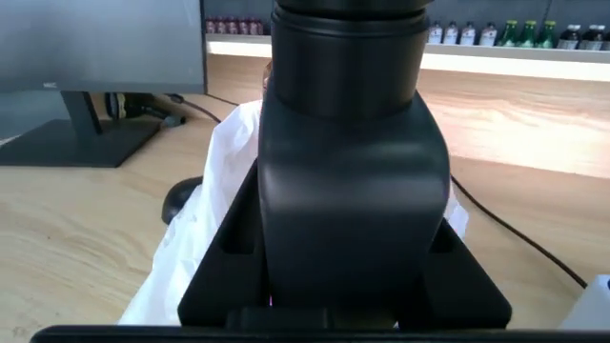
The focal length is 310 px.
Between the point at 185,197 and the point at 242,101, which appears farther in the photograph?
the point at 242,101

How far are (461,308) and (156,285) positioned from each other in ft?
0.724

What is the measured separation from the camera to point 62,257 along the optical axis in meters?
0.312

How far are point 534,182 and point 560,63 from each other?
17.2cm

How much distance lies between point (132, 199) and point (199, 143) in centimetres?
16.9

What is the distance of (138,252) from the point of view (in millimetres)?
318

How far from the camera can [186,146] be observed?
0.527 meters

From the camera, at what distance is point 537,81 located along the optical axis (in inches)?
16.19

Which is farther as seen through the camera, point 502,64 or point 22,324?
point 502,64

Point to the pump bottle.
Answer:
[348,181]

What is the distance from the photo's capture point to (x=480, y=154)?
47.9 centimetres

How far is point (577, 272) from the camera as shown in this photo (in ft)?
0.955

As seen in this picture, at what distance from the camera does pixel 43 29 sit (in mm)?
455

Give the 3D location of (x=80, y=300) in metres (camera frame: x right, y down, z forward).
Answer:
(-0.194, 0.115, 0.267)

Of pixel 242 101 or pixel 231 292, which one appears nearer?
pixel 231 292

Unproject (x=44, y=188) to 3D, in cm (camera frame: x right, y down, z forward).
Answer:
(-35.8, 2.6, 42.4)

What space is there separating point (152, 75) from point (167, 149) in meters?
0.121

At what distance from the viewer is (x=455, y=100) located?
0.458 metres
